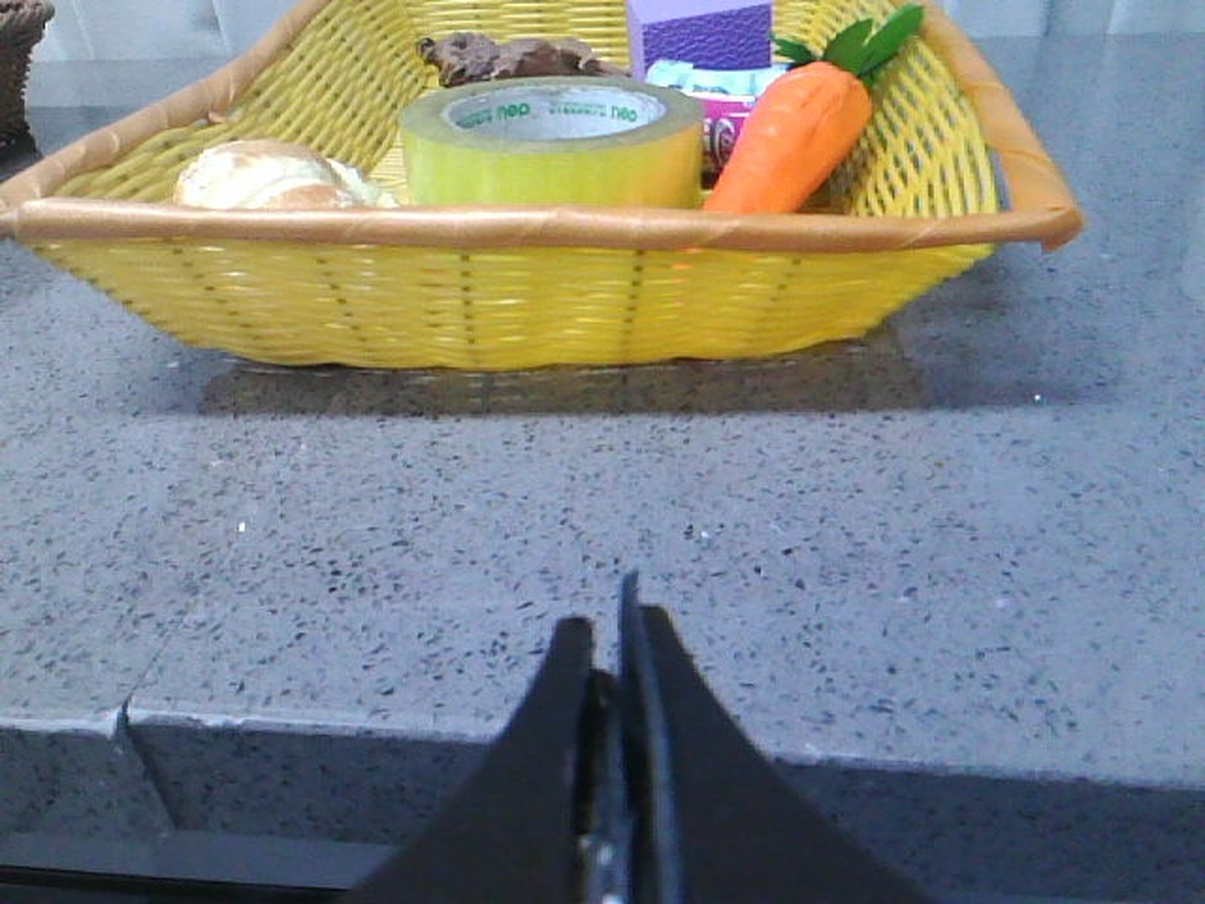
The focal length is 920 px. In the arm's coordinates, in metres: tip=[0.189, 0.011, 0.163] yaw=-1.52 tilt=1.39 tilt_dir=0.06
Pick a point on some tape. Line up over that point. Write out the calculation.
Tape: pixel (548, 142)
Going straight down, the gripper lands: below the image
Offset right in the image ≈ -0.017 m
Offset up in the image ≈ 0.221 m
Image right, in the arm's axes = (cos(yaw), sin(yaw)) = (cos(-1.52), sin(-1.52)) = (0.051, -0.999)
Image up, in the arm's axes = (-sin(yaw), cos(yaw)) = (0.999, 0.051)
Move = offset right * image right + offset up * image up = -0.017 * (0.051, -0.999) + 0.221 * (0.999, 0.051) = (0.220, 0.028) m
New position = tip + move = (0.189, 0.011) + (0.220, 0.028) = (0.409, 0.039) m
Distance to move = sqrt(0.220^2 + 0.028^2) = 0.222 m
Lined up before the move (within 0.02 m)? 0.222 >= 0.02, so no
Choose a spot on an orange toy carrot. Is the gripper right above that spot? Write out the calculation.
Orange toy carrot: pixel (791, 134)
Going straight down, the gripper lands: below the image
Offset right in the image ≈ 0.065 m
Offset up in the image ≈ 0.244 m
Image right, in the arm's axes = (cos(yaw), sin(yaw)) = (cos(-1.52), sin(-1.52)) = (0.051, -0.999)
Image up, in the arm's axes = (-sin(yaw), cos(yaw)) = (0.999, 0.051)
Move = offset right * image right + offset up * image up = 0.065 * (0.051, -0.999) + 0.244 * (0.999, 0.051) = (0.247, -0.052) m
New position = tip + move = (0.189, 0.011) + (0.247, -0.052) = (0.436, -0.041) m
Distance to move = sqrt(0.247^2 + (-0.052)^2) = 0.252 m
Lined up (within 0.02 m)? 0.252 >= 0.02, so no
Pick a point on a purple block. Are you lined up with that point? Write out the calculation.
Purple block: pixel (697, 32)
Going straight down, the gripper lands: below the image
Offset right in the image ≈ 0.045 m
Offset up in the image ≈ 0.367 m
Image right, in the arm's axes = (cos(yaw), sin(yaw)) = (cos(-1.52), sin(-1.52)) = (0.051, -0.999)
Image up, in the arm's axes = (-sin(yaw), cos(yaw)) = (0.999, 0.051)
Move = offset right * image right + offset up * image up = 0.045 * (0.051, -0.999) + 0.367 * (0.999, 0.051) = (0.369, -0.026) m
New position = tip + move = (0.189, 0.011) + (0.369, -0.026) = (0.558, -0.015) m
Distance to move = sqrt(0.369^2 + (-0.026)^2) = 0.370 m
Lined up (within 0.02 m)? 0.370 >= 0.02, so no
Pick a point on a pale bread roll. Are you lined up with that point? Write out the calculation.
Pale bread roll: pixel (273, 176)
Going straight down, the gripper lands: below the image
Offset right in the image ≈ -0.100 m
Offset up in the image ≈ 0.200 m
Image right, in the arm's axes = (cos(yaw), sin(yaw)) = (cos(-1.52), sin(-1.52)) = (0.051, -0.999)
Image up, in the arm's axes = (-sin(yaw), cos(yaw)) = (0.999, 0.051)
Move = offset right * image right + offset up * image up = -0.100 * (0.051, -0.999) + 0.200 * (0.999, 0.051) = (0.195, 0.110) m
New position = tip + move = (0.189, 0.011) + (0.195, 0.110) = (0.384, 0.121) m
Distance to move = sqrt(0.195^2 + 0.110^2) = 0.224 m
Lined up (within 0.02 m)? 0.224 >= 0.02, so no
